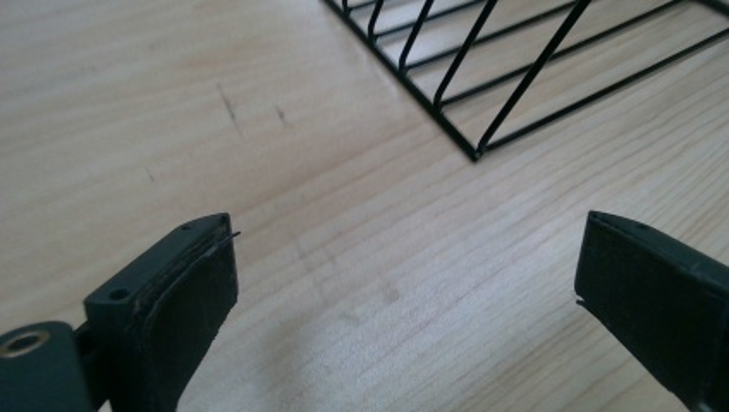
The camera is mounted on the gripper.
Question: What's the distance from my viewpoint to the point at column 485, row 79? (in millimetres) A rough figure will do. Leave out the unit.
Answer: 190

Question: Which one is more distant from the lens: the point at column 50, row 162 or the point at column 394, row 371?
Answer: point at column 50, row 162

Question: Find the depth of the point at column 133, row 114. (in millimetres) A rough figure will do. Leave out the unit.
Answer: 186

